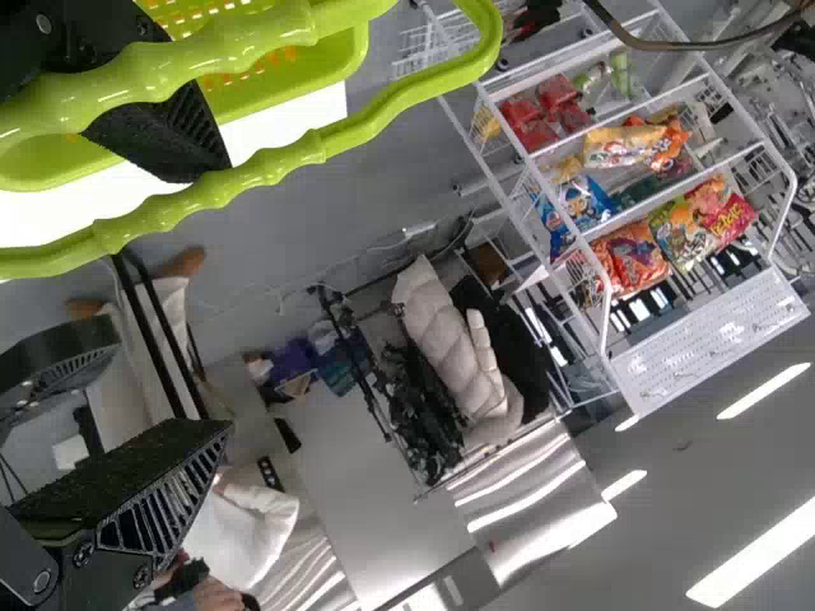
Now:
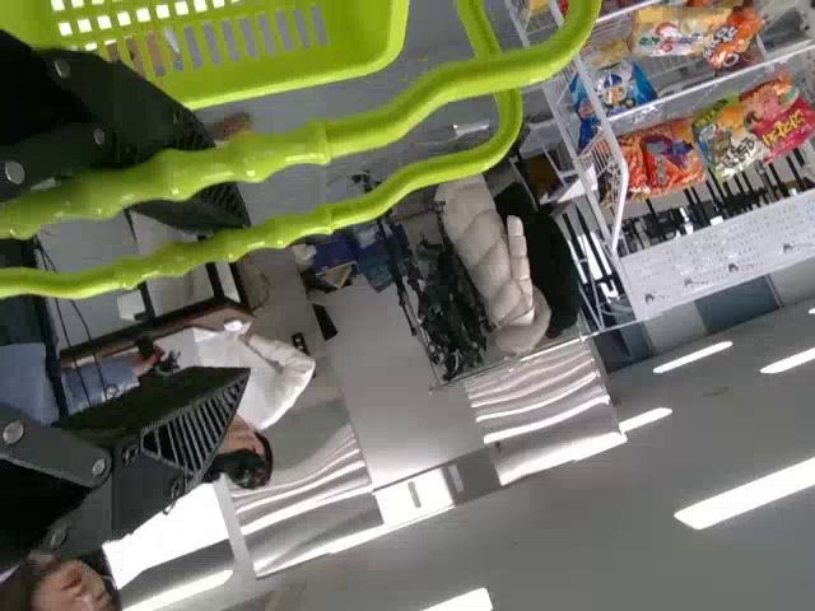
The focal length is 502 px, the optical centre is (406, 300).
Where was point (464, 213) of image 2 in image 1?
[423, 312]
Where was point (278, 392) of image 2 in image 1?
[260, 544]
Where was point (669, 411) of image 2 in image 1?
[644, 473]
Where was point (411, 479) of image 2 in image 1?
[405, 600]
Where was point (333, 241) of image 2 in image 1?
[288, 351]
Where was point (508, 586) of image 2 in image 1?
out of view
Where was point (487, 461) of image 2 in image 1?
[481, 564]
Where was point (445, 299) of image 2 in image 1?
[416, 401]
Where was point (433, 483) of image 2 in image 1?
[429, 601]
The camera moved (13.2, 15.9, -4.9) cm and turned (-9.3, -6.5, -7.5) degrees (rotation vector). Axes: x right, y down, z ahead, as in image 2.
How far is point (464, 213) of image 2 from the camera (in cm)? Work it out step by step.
Same point in image 1: (423, 312)
Lens distortion: small
With the camera's turn undone = (423, 312) rotated by (9.3, 6.5, 7.5) degrees = (485, 236)
Parallax in y = 236 - 213 = 23 px
Pixels from centre = 236 - 300 = -64 px
Depth = (focal length * move down - pixels from centre * move ahead) / parallax = (502 * 15.9 - (-64) * (-4.9)) / 23 = (7981.8 - 313.6) / 23 = 7668.2 / 23 = 333.4 cm
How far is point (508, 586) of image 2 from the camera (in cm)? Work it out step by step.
Same point in image 1: out of view, so can't triangulate
Estimated depth ~ 280.2 cm
